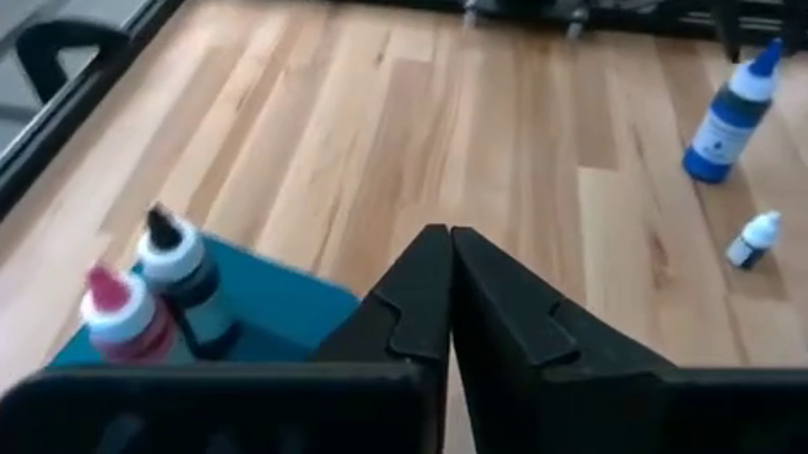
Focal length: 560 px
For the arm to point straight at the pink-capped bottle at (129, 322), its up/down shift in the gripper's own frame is 9.9 centimeters down.
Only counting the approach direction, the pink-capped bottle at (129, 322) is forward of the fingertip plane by 11.2 centimeters.
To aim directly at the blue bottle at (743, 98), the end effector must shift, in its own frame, down.
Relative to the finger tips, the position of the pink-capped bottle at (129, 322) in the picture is lower.
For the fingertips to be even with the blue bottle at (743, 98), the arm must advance 27.2 centimeters.
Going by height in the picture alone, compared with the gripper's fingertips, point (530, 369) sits lower.
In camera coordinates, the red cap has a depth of 24.3 centimeters.
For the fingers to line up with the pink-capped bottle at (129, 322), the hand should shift 13.5 centimeters to the left.
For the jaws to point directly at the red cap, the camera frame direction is down.
